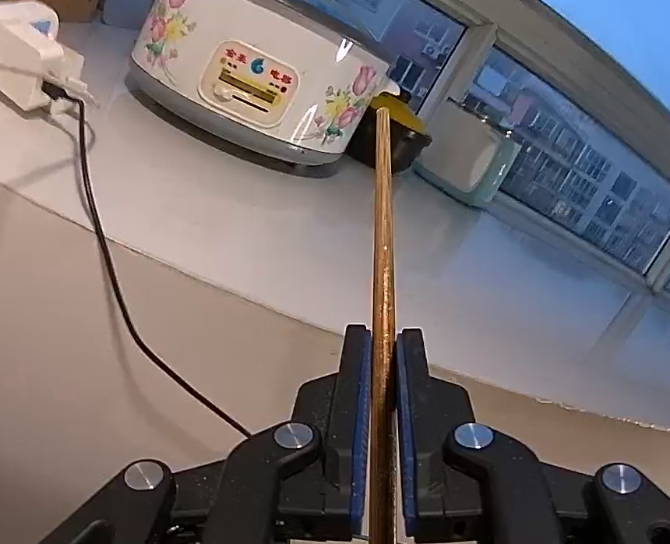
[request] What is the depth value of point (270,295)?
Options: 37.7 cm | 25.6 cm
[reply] 25.6 cm
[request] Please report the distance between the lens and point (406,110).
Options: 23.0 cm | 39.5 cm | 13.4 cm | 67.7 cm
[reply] 67.7 cm
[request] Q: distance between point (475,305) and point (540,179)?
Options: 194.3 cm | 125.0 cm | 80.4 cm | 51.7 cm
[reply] 80.4 cm
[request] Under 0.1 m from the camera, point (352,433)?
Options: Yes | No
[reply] Yes
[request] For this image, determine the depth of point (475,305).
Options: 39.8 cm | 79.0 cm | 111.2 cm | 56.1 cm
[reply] 39.8 cm
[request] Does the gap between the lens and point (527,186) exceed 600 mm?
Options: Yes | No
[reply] Yes
